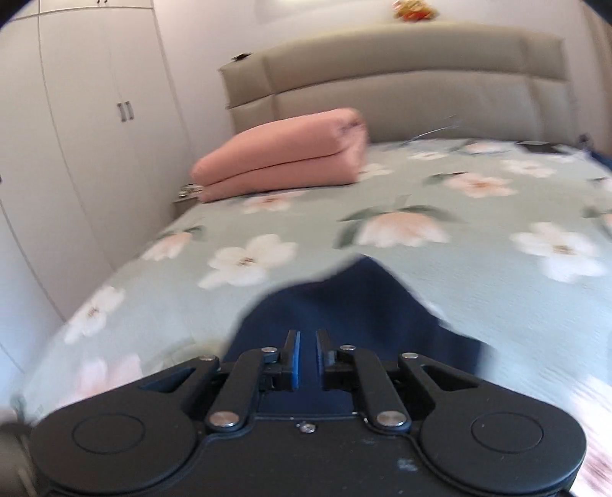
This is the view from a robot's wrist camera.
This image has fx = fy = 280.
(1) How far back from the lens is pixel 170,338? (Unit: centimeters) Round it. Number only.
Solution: 37
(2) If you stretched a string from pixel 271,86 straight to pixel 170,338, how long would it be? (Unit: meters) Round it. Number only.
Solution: 1.34
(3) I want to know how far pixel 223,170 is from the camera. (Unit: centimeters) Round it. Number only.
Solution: 95
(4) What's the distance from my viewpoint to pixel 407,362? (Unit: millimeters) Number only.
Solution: 83
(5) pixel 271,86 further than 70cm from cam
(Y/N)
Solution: Y
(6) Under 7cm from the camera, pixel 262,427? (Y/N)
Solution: Y
